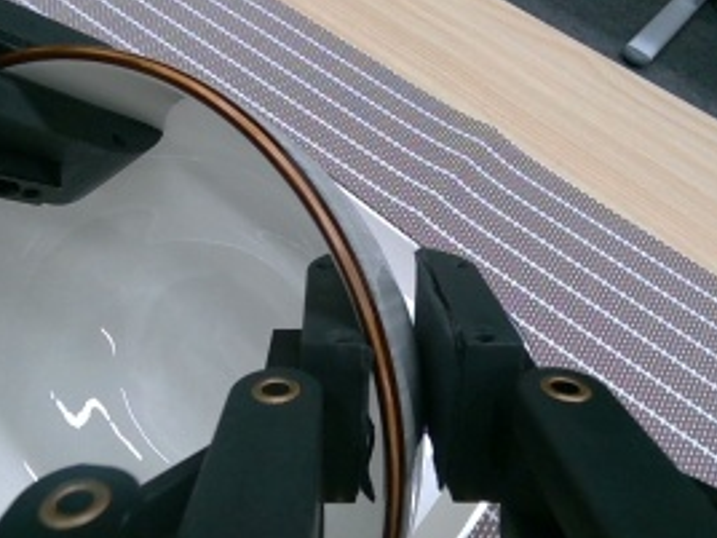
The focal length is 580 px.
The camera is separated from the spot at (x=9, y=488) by 12 cm.
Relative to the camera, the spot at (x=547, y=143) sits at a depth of 26 cm.
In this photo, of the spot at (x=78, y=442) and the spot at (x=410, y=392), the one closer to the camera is the spot at (x=410, y=392).
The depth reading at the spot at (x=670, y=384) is 21 cm.
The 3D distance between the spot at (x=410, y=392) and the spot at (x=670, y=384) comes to 17 cm.
